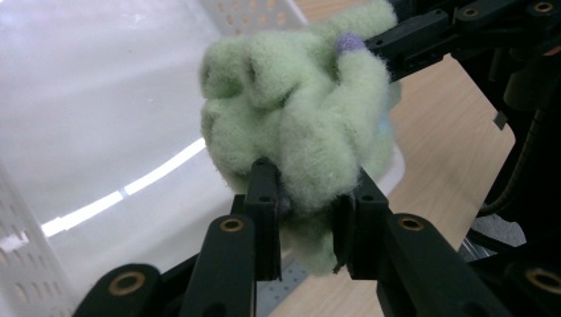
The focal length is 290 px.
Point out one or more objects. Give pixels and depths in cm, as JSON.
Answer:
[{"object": "glove", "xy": [298, 124], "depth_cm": 7.9}]

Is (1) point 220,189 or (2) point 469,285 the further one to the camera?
(1) point 220,189

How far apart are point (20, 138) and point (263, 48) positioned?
0.180 meters

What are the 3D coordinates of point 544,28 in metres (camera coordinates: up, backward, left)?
(0.050, -0.110, -0.101)

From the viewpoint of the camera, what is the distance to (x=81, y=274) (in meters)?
0.163

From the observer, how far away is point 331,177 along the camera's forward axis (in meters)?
0.075

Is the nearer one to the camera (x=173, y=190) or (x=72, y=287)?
(x=72, y=287)

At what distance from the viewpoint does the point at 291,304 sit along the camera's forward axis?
210 millimetres

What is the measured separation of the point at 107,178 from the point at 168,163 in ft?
0.131

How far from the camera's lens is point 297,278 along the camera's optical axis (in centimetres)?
21.9

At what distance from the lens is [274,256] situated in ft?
0.253

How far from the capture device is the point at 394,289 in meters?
0.065

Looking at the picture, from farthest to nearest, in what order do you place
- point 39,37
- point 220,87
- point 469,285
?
point 39,37 > point 220,87 > point 469,285

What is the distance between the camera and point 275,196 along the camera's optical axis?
3.06 inches

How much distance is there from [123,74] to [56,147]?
73 mm

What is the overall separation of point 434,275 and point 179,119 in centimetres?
21.2

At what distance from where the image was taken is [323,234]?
0.090m

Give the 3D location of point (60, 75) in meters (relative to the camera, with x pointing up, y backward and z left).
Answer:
(0.058, -0.199, 0.154)
